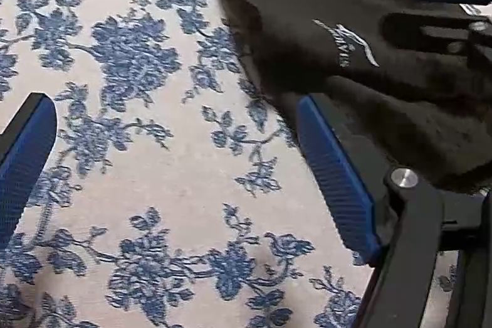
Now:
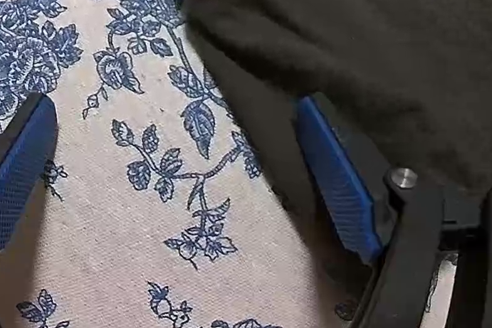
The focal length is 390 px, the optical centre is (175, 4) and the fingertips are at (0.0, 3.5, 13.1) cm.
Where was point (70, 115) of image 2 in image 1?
[172, 102]
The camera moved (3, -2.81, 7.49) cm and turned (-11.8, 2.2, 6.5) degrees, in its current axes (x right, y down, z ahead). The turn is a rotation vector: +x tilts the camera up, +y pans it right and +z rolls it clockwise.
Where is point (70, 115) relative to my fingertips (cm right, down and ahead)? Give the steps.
Same point in image 1: (172, 102)
Lens distortion: small
With the camera's turn undone = (172, 102) rotated by (11.8, -2.2, -6.5) degrees = (164, 20)
Disparity in y = 20 - 115 = -95 px
Pixels from centre = 20 - 4 = 16 px
Depth = (focal length * move down - pixels from centre * move ahead) / disparity = (390 * (-2.81) - 16 * 7.49) / (-95) = (-1095.9 - 119.84) / (-95) = -1215.74 / (-95) = 12.8 cm
Right of the camera ≈ -3.6 cm
Down from the camera ≈ 3.8 cm
Offset = (right, down, depth) - fingertips = (-3.6, 3.8, 12.8) - (0.0, 3.5, 13.1) = (-3.6, 0.3, -0.3) cm
If I closed now, would that point be between the fingertips? maybe
